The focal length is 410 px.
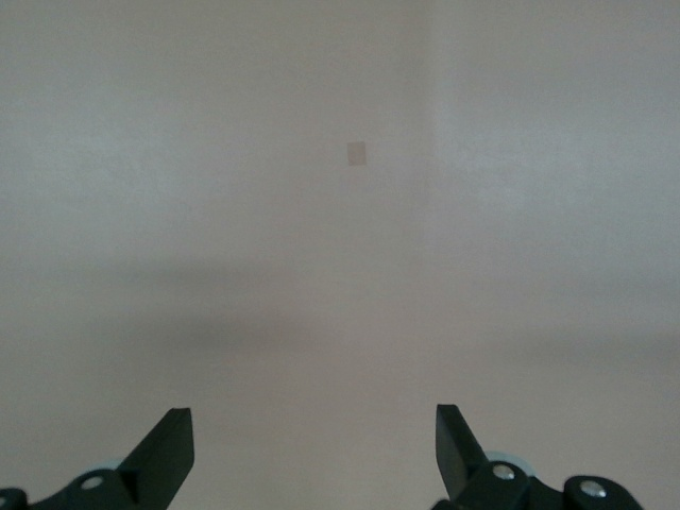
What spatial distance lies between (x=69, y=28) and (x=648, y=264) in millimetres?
832

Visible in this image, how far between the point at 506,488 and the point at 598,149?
1.853 feet

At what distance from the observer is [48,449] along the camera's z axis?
1.988ft

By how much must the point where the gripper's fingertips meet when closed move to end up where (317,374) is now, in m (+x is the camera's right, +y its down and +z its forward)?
(-0.027, 0.100, 0.418)

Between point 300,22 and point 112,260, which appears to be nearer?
point 300,22

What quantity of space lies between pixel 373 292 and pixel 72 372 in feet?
1.48

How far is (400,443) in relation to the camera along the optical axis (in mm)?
591

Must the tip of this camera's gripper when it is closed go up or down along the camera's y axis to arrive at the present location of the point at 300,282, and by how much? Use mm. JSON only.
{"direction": "up", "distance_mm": 31}

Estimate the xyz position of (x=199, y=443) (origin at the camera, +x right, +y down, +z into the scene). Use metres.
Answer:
(-0.211, 0.270, 0.599)

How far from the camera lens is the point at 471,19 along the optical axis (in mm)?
522

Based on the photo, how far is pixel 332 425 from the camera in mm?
591

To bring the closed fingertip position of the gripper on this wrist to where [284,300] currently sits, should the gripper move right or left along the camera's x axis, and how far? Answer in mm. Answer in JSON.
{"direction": "left", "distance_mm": 71}

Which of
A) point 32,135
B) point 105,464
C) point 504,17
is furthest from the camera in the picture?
point 105,464

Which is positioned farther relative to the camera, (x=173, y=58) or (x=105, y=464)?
(x=105, y=464)

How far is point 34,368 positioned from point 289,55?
57.0cm

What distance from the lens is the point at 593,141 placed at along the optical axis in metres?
0.54

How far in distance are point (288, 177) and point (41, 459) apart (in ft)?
1.82

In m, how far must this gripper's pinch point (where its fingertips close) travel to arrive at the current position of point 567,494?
0.09

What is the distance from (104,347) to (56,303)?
92 mm

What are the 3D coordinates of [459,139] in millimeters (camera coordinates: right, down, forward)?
(153, -158, 540)

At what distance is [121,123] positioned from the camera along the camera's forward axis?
1.801ft

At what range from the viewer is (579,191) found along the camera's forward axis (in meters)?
0.54

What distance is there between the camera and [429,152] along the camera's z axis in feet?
1.78

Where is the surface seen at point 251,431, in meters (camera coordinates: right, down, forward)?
(-0.134, 0.250, 0.595)

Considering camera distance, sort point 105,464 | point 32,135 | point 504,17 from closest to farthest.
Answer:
point 504,17
point 32,135
point 105,464

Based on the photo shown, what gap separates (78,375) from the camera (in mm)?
592
